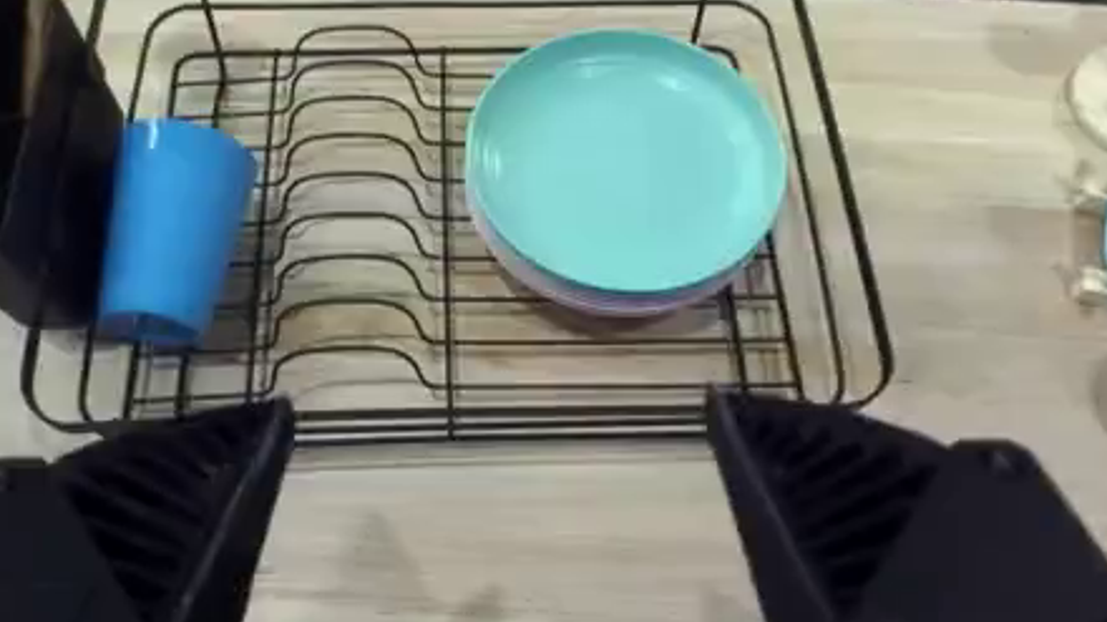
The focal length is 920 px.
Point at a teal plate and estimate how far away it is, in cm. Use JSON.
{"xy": [622, 142], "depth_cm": 52.9}
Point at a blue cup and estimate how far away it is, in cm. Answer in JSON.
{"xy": [187, 172], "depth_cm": 47.1}
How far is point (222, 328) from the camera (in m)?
0.529
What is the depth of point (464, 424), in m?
0.504
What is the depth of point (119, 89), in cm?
60.6
